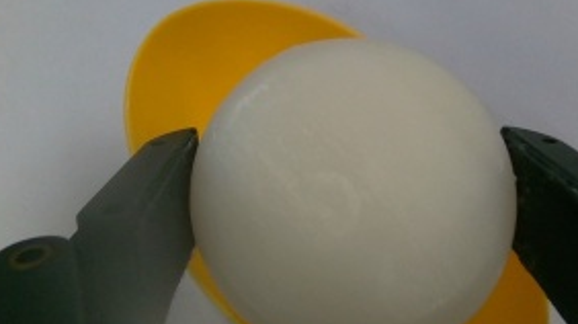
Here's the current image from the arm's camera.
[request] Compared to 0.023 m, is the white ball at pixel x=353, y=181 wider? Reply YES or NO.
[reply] YES
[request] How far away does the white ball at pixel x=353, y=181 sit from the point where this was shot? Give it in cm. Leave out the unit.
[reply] 7.6
